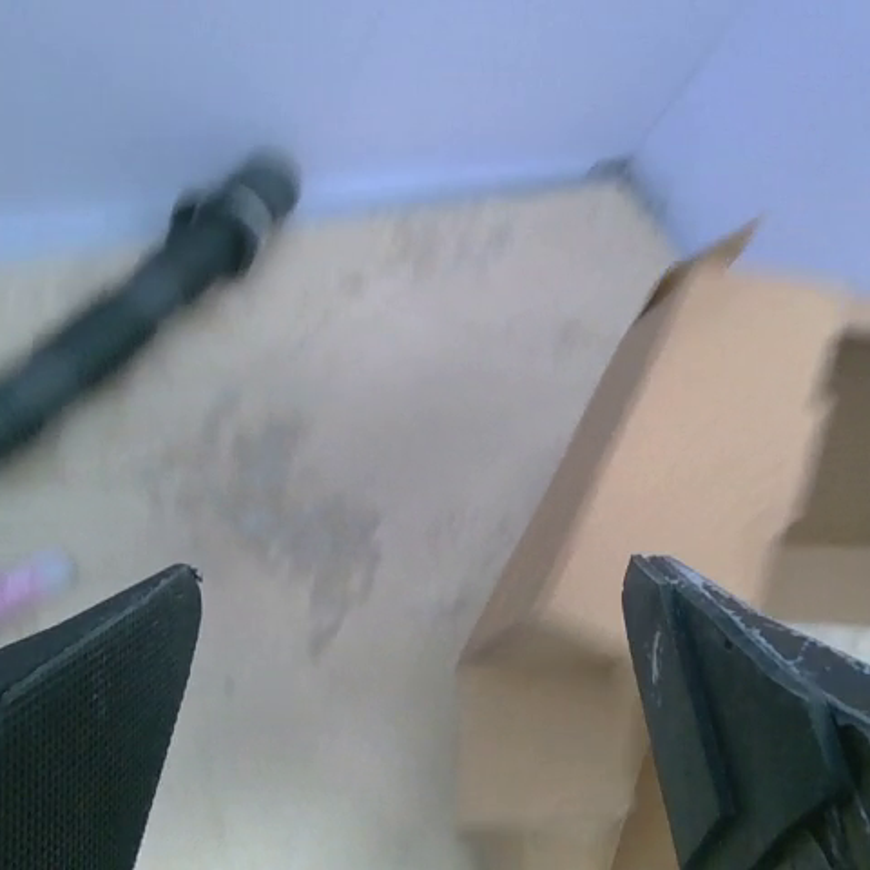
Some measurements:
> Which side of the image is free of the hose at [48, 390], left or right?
right
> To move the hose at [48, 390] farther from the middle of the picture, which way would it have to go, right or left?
left
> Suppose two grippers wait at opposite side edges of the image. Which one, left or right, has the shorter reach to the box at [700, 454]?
right
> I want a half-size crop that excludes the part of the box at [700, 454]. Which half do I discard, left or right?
right
